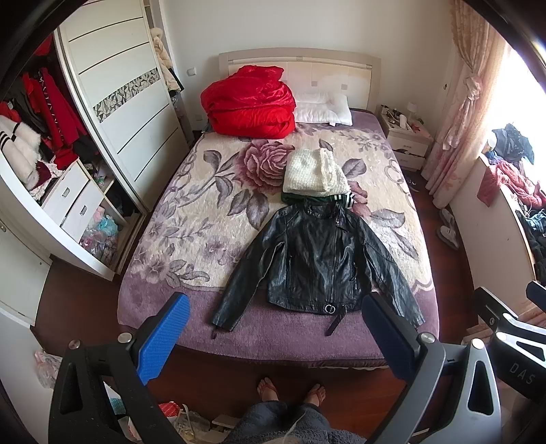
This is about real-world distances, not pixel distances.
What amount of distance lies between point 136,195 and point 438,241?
254.4 cm

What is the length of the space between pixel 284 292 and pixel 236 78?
4.773 feet

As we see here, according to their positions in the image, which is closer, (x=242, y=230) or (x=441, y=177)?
(x=242, y=230)

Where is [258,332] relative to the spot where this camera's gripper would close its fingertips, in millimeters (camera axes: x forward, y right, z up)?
(558, -56, -331)

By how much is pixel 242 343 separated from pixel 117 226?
1.556 meters

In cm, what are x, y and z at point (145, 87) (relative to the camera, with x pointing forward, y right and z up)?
(120.0, -109.3, 121.9)

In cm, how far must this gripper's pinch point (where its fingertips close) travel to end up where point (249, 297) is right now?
66.2

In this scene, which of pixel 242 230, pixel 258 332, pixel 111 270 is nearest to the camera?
pixel 258 332

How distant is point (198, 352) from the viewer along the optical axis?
0.690m

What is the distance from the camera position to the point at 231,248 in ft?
2.932

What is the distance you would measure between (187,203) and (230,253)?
42.5cm

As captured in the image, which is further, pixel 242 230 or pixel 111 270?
pixel 111 270

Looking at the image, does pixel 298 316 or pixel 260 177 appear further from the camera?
pixel 260 177

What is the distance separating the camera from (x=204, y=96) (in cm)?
131.6

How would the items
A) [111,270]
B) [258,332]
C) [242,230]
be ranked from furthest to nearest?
[111,270], [242,230], [258,332]

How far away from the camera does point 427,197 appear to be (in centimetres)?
157.6

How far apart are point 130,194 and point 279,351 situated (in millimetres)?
1601

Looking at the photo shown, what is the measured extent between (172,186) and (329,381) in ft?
4.783

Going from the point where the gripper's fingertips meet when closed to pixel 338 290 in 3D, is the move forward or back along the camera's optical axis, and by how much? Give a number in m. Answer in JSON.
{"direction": "forward", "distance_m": 0.618}

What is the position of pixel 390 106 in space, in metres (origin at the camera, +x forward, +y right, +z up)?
(1.555, 1.156, 1.236)

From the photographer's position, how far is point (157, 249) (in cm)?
90.7

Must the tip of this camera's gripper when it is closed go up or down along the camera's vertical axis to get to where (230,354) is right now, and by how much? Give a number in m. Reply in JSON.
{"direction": "down", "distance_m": 0.416}

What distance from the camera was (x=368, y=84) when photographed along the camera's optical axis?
4.611 feet

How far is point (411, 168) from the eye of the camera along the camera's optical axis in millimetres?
1751

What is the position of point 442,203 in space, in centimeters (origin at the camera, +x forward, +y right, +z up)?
(144.2, 154.4, 25.4)

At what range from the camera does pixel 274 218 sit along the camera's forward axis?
0.942m

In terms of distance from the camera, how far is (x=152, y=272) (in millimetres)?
840
